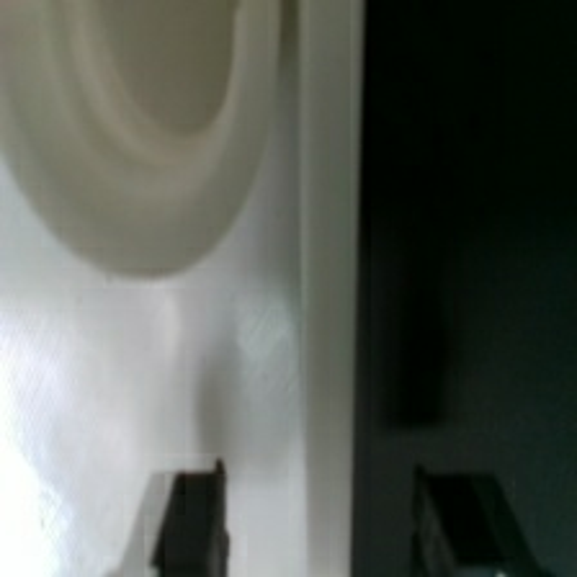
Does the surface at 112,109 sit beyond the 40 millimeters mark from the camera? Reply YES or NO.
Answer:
YES
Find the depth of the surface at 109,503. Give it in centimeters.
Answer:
10.1 centimeters
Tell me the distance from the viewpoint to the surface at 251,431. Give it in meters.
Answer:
0.097 meters
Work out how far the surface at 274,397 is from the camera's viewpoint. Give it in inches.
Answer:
3.7 inches
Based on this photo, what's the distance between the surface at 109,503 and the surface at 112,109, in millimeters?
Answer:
56 millimeters
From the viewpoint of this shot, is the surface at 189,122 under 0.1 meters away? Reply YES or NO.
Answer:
YES
